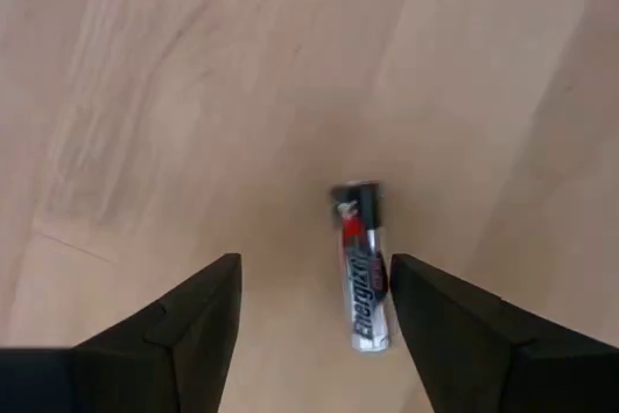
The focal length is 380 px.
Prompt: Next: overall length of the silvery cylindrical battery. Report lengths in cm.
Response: 5.0

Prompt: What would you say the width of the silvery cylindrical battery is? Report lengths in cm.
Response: 1.2

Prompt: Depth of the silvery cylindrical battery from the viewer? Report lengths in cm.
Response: 10.8

